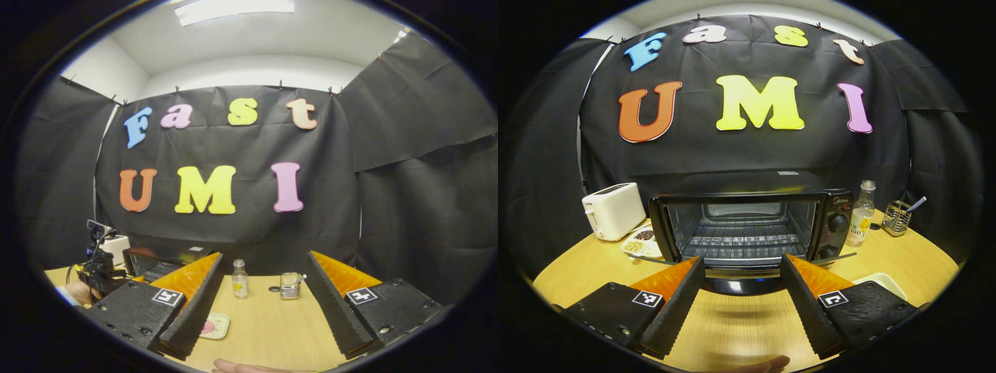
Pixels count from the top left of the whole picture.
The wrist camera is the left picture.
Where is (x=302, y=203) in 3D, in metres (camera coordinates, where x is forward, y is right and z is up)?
(0.859, 0.287, -0.100)

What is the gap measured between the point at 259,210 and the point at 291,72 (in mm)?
1439

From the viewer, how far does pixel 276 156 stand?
0.907m

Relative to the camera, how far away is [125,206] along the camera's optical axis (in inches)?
33.82

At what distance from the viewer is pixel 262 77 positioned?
117.2 cm

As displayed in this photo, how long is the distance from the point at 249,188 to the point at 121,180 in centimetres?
87.9

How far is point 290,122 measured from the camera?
3.074ft

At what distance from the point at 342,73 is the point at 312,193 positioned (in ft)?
5.315

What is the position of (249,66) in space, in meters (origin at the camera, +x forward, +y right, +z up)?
(1.213, -0.030, 1.310)

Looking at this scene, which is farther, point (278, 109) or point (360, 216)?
point (278, 109)

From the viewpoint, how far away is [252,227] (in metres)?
0.848

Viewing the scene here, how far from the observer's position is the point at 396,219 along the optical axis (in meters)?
0.526

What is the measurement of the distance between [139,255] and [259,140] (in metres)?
0.892

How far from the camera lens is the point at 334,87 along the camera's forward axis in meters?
1.102

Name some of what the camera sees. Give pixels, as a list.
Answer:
- oven [157, 261]

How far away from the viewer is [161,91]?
3.778ft

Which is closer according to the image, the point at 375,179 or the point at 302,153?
the point at 375,179
